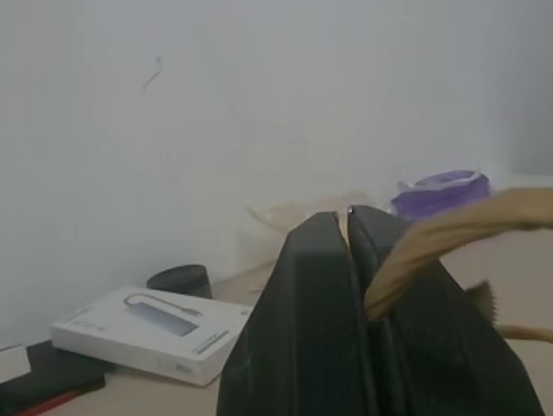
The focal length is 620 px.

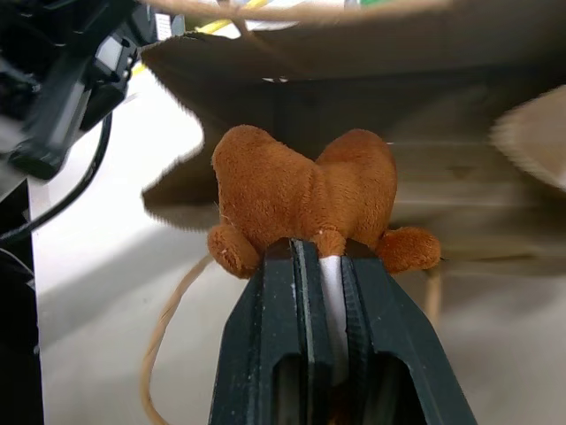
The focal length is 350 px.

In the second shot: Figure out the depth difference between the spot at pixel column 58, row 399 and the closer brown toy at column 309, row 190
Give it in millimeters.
121 mm.
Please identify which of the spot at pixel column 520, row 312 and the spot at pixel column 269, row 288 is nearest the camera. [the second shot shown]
The spot at pixel column 269, row 288.
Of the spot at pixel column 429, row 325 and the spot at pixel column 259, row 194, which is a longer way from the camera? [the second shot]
The spot at pixel column 259, row 194.
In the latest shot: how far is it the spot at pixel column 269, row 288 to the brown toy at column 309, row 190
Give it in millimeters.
43 mm.
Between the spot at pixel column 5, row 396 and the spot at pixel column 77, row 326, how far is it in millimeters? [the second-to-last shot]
81 mm.
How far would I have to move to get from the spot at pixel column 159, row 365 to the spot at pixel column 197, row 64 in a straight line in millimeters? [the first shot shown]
342 mm.
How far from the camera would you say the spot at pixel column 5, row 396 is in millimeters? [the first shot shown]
493 mm.
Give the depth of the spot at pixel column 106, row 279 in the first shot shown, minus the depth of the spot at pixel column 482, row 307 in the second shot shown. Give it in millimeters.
484 mm.
